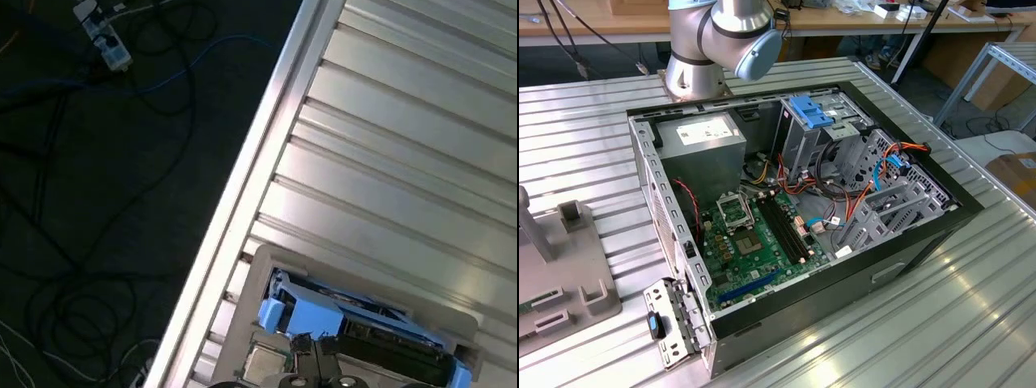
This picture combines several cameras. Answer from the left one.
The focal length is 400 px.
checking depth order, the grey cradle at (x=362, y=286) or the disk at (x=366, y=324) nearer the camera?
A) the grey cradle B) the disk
B) the disk
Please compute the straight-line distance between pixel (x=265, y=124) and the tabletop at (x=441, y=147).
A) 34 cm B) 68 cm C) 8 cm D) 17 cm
D) 17 cm
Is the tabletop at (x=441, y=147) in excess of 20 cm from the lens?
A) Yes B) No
A) Yes
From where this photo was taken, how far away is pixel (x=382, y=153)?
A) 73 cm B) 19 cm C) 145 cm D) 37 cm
D) 37 cm
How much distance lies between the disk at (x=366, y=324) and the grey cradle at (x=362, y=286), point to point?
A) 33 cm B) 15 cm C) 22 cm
B) 15 cm
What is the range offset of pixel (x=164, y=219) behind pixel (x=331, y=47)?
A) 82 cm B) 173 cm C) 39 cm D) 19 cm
A) 82 cm
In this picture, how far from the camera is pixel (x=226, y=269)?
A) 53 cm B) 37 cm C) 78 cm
B) 37 cm
